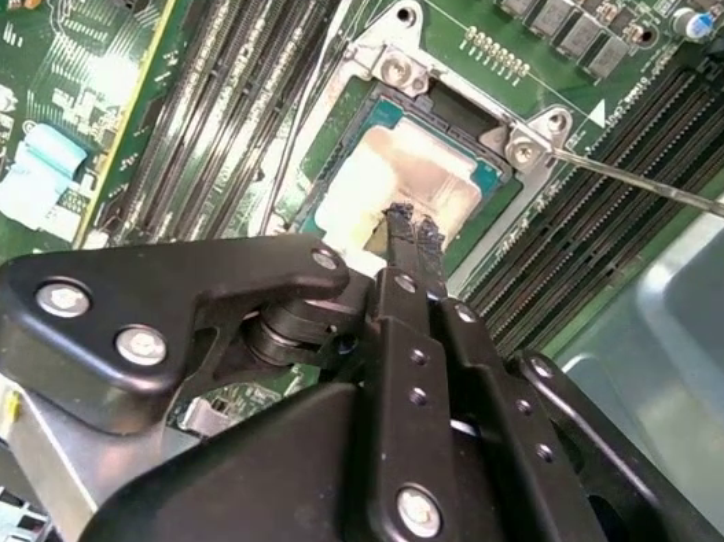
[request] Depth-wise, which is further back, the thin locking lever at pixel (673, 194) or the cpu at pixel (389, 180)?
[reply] The cpu.
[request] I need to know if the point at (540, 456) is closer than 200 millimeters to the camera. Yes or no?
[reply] Yes.
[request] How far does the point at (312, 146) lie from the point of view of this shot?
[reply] 171 millimeters.
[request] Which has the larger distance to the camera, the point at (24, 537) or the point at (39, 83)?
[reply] The point at (24, 537).
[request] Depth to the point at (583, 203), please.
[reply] 181 millimeters.
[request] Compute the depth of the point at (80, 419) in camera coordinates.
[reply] 67 millimeters.
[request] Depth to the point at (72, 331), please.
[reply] 65 millimeters.
